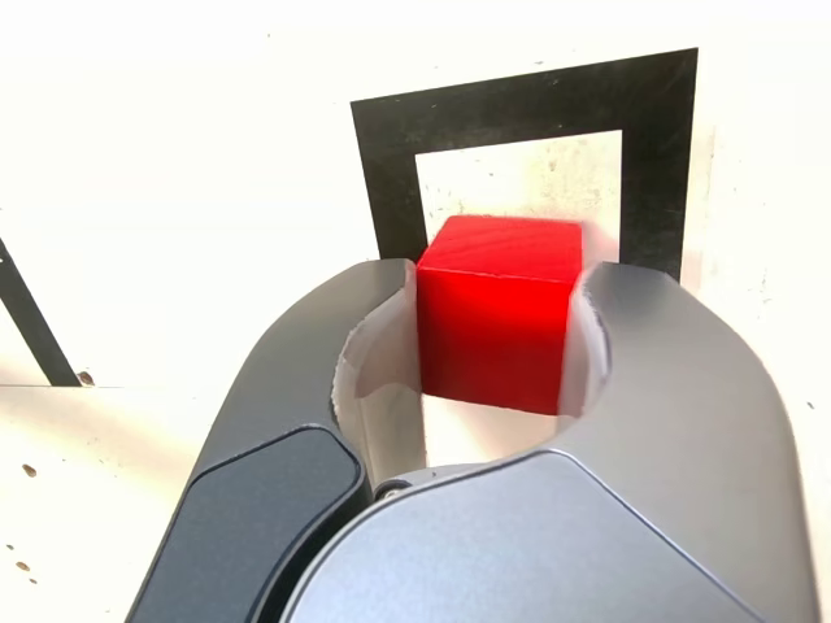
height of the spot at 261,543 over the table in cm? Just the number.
12.5
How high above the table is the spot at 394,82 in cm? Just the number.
0.0
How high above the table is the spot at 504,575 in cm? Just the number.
12.6
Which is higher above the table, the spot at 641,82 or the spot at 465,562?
spot at 465,562
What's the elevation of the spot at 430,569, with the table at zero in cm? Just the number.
12.7
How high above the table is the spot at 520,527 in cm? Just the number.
12.1
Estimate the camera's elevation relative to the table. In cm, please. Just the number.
16.0
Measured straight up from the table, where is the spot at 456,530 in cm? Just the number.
12.2
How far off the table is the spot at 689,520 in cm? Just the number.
11.7
